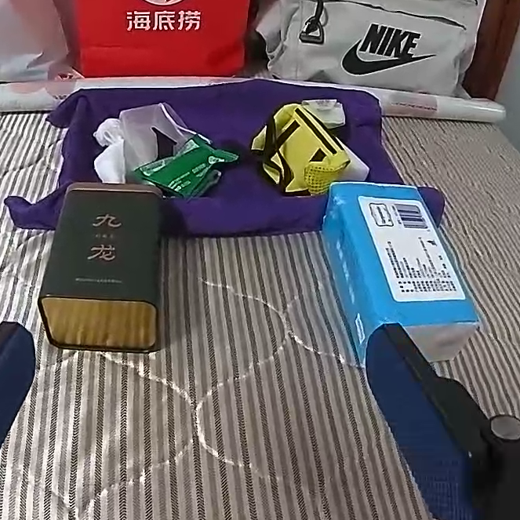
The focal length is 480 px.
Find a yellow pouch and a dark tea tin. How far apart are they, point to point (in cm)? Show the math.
Yellow pouch: pixel (300, 150), depth ≈ 47.2 cm
Dark tea tin: pixel (105, 267), depth ≈ 31.8 cm
Gap in the image plane ≈ 18.9 cm
Depth gap = 47.2 − 31.8 = 15.4 cm
Total distance = √(gap in the image plane² + depth gap²) = √(18.9² + 15.4²) = 24.4 cm
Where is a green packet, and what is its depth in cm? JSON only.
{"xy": [186, 169], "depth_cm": 45.9}
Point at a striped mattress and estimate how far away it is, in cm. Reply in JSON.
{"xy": [256, 409], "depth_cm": 31.1}
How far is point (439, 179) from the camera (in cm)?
53.7
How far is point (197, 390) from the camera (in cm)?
31.9
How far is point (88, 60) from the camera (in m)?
0.63
